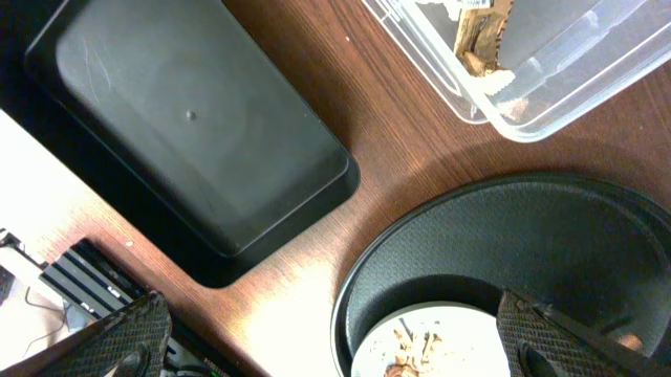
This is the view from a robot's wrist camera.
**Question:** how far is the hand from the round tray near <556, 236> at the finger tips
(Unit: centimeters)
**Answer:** That's about 30.9 cm.

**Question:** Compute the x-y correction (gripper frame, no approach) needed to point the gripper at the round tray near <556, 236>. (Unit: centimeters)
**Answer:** It's 21.1 cm to the right and 10.9 cm down.

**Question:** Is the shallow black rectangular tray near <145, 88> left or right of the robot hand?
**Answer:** That's left.

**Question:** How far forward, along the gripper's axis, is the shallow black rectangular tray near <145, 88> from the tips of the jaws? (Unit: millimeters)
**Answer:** Approximately 228 mm.

